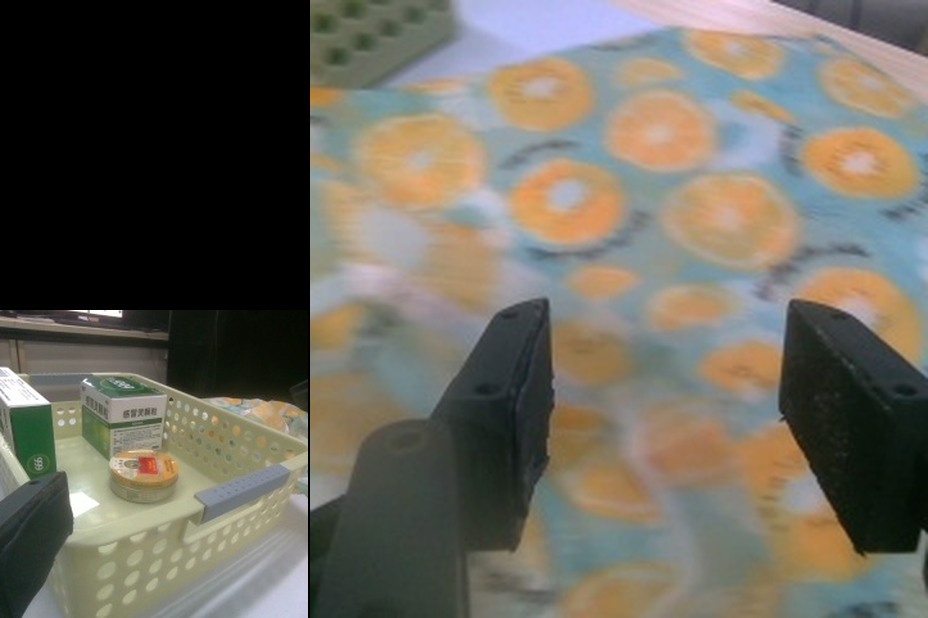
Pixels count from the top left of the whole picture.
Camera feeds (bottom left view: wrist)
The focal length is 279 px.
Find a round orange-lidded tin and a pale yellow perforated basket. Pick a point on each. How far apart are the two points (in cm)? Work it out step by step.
Round orange-lidded tin: at (145, 476), depth ≈ 26.3 cm
Pale yellow perforated basket: at (234, 456), depth ≈ 28.7 cm
Difference in the image plane ≈ 9.1 cm
Depth difference = 28.7 − 26.3 = 2.4 cm
Distance = √(difference in the image plane² + depth difference²) = √(9.1² + 2.4²) = 9.4 cm
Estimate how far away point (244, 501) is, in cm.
15.7
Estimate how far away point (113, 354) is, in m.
1.586
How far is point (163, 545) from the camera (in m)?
0.146
